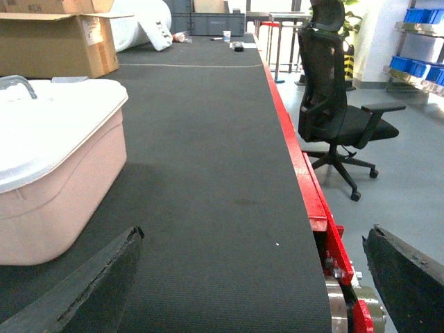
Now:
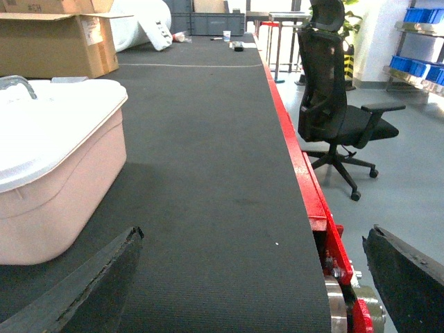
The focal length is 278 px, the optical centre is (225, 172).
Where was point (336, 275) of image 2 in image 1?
[337, 275]
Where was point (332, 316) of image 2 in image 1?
[333, 317]
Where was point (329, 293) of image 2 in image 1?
[329, 294]
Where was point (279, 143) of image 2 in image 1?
[279, 144]
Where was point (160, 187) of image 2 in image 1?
[160, 187]
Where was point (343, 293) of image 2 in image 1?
[344, 293]
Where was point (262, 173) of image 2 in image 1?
[262, 174]
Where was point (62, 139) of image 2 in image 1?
[62, 139]
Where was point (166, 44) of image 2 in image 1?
[167, 44]
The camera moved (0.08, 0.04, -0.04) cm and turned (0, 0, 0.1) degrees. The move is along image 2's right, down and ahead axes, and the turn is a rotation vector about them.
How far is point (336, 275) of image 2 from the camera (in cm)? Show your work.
In image 1: (337, 275)
Lens distortion: small
With the camera's turn undone = (337, 275) rotated by (0, 0, -0.1) degrees = (337, 275)
Shift in x = 337 - 336 = 1 px, too small to triangulate
Estimated depth ≈ 37.6 cm
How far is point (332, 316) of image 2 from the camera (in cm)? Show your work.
In image 1: (333, 317)
Lens distortion: small
With the camera's turn undone = (333, 317) rotated by (0, 0, -0.1) degrees = (333, 317)
Shift in x = 333 - 332 = 1 px, too small to triangulate
Estimated depth ≈ 32.7 cm
